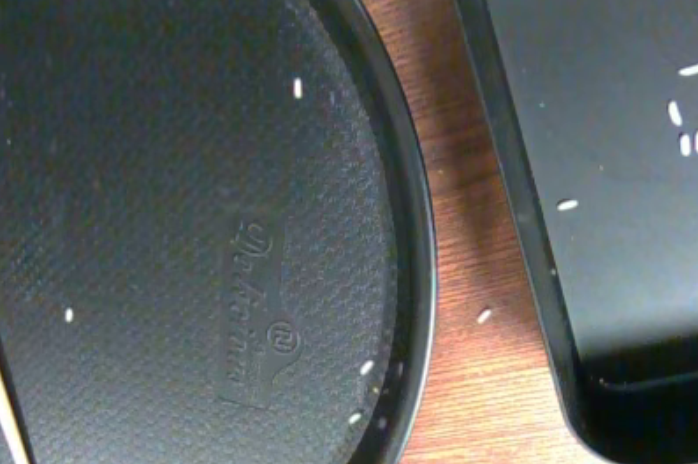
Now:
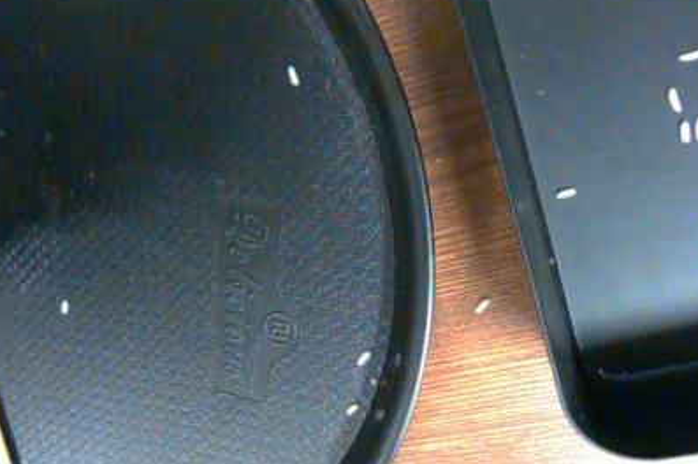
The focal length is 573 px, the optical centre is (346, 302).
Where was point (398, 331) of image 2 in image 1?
[400, 340]
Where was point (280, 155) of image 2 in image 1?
[284, 165]
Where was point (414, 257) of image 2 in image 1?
[416, 267]
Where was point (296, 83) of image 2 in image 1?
[300, 95]
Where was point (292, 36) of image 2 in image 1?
[297, 48]
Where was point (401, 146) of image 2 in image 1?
[404, 158]
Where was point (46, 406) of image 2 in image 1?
[49, 414]
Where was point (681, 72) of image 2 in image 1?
[681, 86]
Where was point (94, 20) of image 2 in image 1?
[101, 31]
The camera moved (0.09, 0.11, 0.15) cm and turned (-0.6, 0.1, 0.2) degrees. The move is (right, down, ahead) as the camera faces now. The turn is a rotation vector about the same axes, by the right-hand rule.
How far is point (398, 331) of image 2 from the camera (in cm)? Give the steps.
In image 1: (400, 340)
Lens distortion: small
Corrected for the turn = (400, 340) rotated by (0.6, -0.1, -0.2) degrees = (399, 334)
Parallax in y = 334 - 331 = 3 px, too small to triangulate
Depth ≈ 21.5 cm
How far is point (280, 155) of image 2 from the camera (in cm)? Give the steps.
In image 1: (284, 165)
Lens distortion: small
Corrected for the turn = (284, 165) rotated by (0.6, -0.1, -0.2) degrees = (282, 159)
Parallax in y = 159 - 155 = 4 px, too small to triangulate
Depth ≈ 21.2 cm
